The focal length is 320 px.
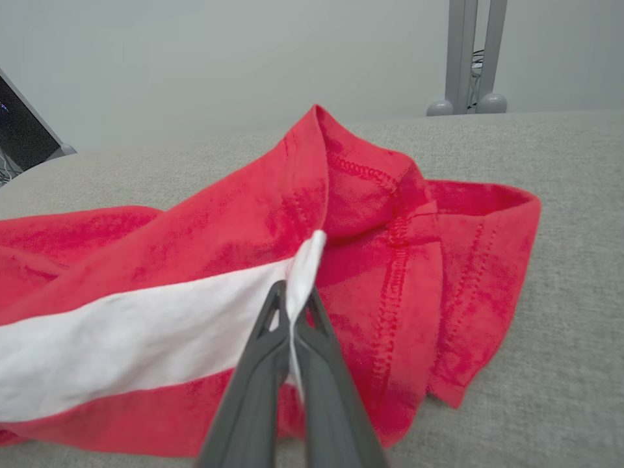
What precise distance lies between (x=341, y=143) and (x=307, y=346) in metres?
0.087

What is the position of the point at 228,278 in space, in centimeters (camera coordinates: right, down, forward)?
(-3.0, 1.6, 11.1)

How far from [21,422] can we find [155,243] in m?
0.077

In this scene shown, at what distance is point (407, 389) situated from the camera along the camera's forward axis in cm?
10.3

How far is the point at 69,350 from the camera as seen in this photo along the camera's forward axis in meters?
0.100

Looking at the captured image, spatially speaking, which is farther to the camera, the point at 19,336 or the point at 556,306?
the point at 556,306

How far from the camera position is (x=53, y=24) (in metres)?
0.605

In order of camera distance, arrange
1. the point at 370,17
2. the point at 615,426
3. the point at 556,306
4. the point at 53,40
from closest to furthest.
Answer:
the point at 615,426, the point at 556,306, the point at 370,17, the point at 53,40

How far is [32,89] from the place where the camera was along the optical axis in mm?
732

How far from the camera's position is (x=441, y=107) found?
0.528 metres

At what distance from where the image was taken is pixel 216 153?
311mm

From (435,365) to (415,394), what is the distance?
0.043ft

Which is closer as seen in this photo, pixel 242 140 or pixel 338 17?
pixel 242 140

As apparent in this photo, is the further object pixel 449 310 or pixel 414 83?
pixel 414 83

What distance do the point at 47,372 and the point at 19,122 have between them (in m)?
1.752

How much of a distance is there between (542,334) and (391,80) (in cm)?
48.9

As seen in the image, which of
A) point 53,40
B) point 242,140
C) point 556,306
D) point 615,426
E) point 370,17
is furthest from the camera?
point 53,40

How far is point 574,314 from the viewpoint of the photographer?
0.126 m

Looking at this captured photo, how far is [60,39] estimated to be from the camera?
628 mm

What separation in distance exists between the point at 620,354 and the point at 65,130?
1.092 meters

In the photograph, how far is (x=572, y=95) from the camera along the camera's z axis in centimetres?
47.7

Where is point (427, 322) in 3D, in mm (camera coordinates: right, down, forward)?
(39, 30, 108)

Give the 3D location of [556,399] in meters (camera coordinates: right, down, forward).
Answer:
(0.082, 0.056, 0.106)
